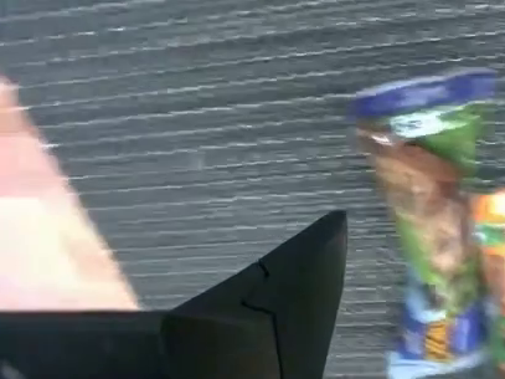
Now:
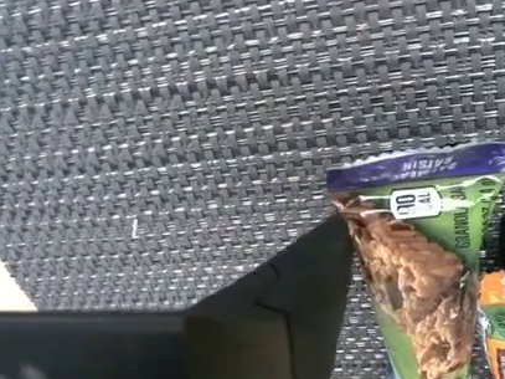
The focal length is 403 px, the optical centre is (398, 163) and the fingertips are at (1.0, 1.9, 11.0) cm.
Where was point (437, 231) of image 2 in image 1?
[438, 147]
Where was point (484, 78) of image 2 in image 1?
[474, 17]
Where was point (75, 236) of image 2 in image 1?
[144, 168]
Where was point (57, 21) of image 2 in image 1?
out of view
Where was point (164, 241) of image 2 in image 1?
[223, 173]
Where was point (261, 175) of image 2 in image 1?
[301, 114]
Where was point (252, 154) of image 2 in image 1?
[290, 96]
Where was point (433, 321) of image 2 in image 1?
[439, 219]
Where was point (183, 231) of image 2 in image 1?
[239, 164]
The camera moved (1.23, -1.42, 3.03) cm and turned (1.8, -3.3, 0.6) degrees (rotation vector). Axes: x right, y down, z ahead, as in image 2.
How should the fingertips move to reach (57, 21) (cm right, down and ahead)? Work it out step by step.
Same point in image 1: out of view, so can't triangulate
Estimated depth ~ 10.1 cm
Right of the camera ~ -8.7 cm
Down from the camera ~ -3.6 cm
Offset = (right, down, depth) - fingertips = (-8.7, -3.6, 10.1) - (1.0, 1.9, 11.0) = (-9.7, -5.5, -0.9) cm
Is that point where the fingertips would close? no
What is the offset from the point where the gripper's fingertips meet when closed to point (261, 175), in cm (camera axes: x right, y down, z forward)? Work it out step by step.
Same point in image 1: (301, 114)
Lens distortion: small
Without the rotation = (301, 114) rotated by (-1.8, 3.3, -0.6) degrees = (325, 128)
Shift in x = 325 - 261 = 64 px
Pixels from centre = 325 - 398 = -73 px
Depth = (focal length * move right - pixels from centre * move ahead) / shift = (403 * 1.23 - (-73) * 3.03) / 64 = (495.69 - (-221.19)) / 64 = 716.88 / 64 = 11.2 cm
Right of the camera = (x - centre x) * depth / focal length = (261 - 398) * 11.2 / 403 = -3.8 cm
Down from the camera = (y - centre y) * depth / focal length = (175 - 163) * 11.2 / 403 = 0.3 cm
Offset = (right, down, depth) - fingertips = (-3.8, 0.3, 11.2) - (1.0, 1.9, 11.0) = (-4.8, -1.6, 0.2) cm
Is that point where the fingertips would close? maybe
